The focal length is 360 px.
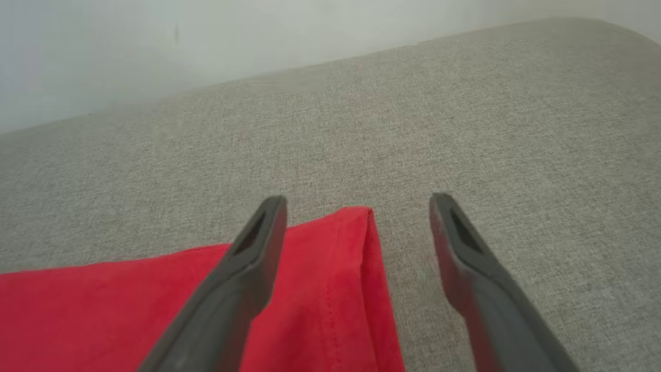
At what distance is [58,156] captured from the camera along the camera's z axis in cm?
23.8

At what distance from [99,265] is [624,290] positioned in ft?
0.729

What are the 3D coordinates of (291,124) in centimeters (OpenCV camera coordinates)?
(-2.4, -3.9, 22.8)

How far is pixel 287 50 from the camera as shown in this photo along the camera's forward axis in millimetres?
442

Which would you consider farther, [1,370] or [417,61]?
[417,61]

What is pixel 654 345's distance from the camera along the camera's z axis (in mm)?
116

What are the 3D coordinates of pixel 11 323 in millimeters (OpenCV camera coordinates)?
(-135, 58, 164)

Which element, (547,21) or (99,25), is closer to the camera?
(547,21)

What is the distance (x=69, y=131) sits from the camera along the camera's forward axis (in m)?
0.260

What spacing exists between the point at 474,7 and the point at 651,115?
0.937 ft

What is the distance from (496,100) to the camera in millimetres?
222

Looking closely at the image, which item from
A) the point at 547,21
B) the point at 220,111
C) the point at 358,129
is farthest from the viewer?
the point at 547,21

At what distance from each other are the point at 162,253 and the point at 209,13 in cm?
32.8

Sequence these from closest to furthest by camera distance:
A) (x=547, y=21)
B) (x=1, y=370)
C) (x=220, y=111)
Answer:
(x=1, y=370) < (x=220, y=111) < (x=547, y=21)

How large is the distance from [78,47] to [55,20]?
0.033m

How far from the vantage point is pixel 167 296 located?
157 millimetres

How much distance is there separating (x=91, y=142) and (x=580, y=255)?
283 millimetres

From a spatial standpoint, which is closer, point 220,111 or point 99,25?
point 220,111

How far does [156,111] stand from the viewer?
26.1 centimetres

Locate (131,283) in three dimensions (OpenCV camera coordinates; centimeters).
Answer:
(-8.5, 4.1, 16.5)

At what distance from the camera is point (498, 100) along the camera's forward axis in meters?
0.222

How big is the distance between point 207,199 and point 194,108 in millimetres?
95

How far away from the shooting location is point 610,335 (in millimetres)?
121
